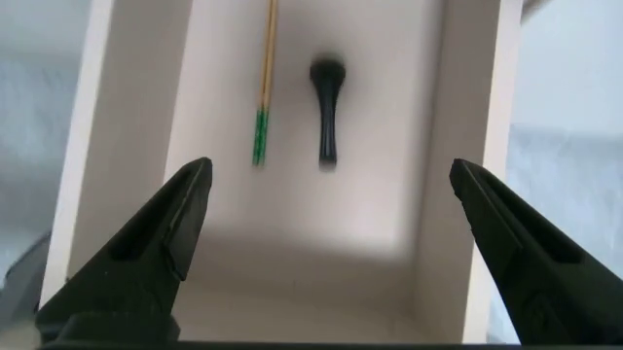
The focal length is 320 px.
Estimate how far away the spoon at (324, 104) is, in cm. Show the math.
Real size ≈ 12.4 cm
Edges: (319, 155), (329, 59)
Apparent size = √((329 - 319)² + (155 - 59)²) = 97 px
Depth = focal length × real size / apparent size = 320 × 12.4 / 97 = 40.9 cm
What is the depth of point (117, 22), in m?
0.28
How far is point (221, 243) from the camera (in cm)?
41.0
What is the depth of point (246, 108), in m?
0.41
